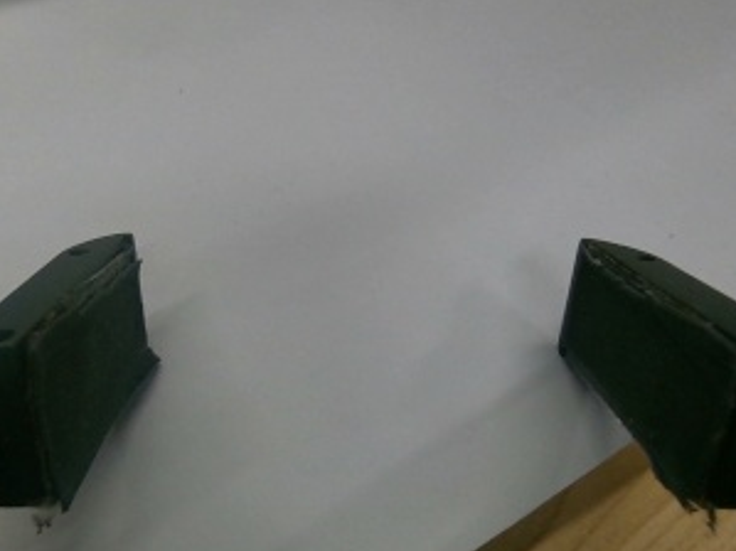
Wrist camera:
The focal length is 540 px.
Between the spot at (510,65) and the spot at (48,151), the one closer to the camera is the spot at (48,151).
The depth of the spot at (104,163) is 125 mm.
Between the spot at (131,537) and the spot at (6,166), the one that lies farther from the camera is the spot at (6,166).
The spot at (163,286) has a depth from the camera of 107 mm.
